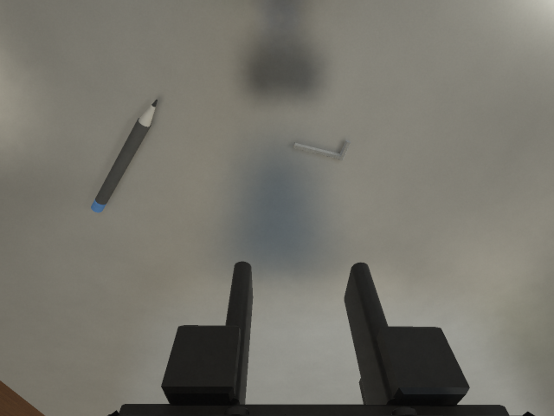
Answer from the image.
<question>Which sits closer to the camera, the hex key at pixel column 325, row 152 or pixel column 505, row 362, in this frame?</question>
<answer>the hex key at pixel column 325, row 152</answer>
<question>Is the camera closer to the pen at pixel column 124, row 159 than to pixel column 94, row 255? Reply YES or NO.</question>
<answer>YES</answer>
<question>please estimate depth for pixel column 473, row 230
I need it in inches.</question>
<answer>10.0 inches</answer>
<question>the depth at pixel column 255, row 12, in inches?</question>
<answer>6.2 inches</answer>
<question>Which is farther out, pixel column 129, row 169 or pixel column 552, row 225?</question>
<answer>pixel column 552, row 225</answer>
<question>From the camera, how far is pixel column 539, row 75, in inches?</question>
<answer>7.0 inches</answer>
